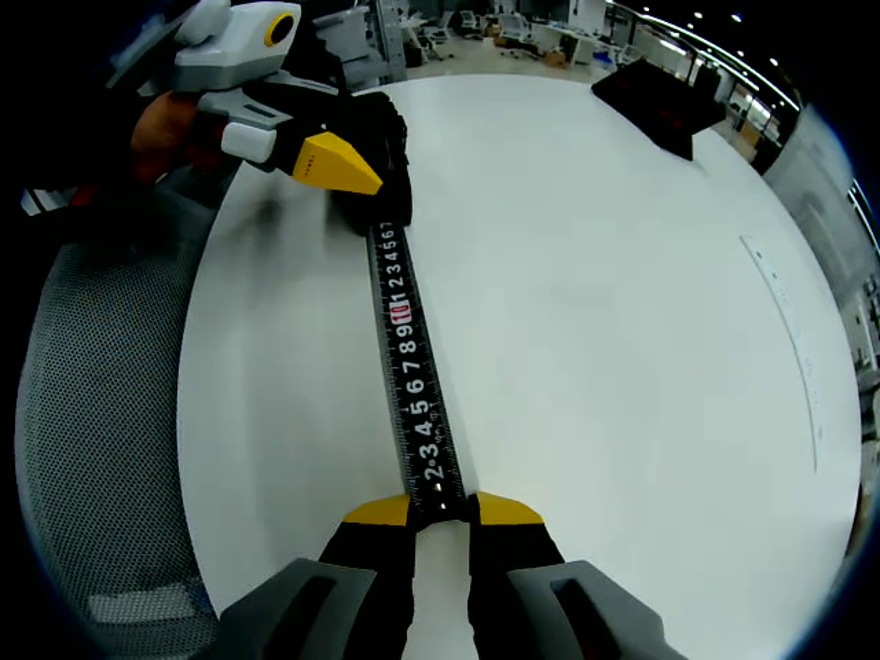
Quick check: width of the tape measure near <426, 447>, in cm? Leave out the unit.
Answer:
2.3
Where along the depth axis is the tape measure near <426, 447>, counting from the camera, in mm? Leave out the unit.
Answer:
112
